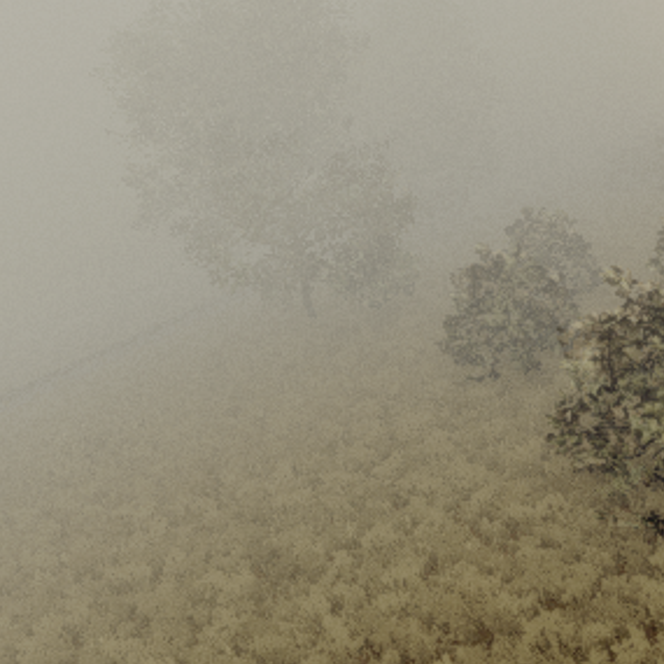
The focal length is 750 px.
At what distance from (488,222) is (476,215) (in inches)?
399

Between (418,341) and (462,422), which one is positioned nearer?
(462,422)

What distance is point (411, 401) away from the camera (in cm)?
2164

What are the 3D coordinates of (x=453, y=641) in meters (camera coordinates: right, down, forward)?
(1.63, 4.28, 11.58)

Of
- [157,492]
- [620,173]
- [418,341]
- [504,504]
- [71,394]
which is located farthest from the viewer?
[620,173]

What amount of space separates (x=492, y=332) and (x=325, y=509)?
26.3ft

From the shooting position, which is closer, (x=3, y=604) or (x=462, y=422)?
(x=3, y=604)

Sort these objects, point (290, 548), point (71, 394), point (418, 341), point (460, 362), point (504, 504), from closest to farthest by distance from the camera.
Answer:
point (504, 504)
point (290, 548)
point (460, 362)
point (418, 341)
point (71, 394)

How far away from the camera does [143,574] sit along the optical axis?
620 inches

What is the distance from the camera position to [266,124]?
3497 cm

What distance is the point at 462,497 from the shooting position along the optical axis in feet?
50.7

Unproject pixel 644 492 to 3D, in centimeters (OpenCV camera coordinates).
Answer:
(510, 254, 1355)

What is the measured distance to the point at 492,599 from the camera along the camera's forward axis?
11.2 meters

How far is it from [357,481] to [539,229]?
552 inches

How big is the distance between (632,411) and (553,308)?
9.29 metres

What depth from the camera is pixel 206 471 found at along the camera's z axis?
19663 mm

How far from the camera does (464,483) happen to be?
602 inches

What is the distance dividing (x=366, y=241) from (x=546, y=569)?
28.2 meters

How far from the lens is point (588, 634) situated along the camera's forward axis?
409 inches

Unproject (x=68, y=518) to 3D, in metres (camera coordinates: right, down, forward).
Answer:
(-7.14, 4.91, 20.32)
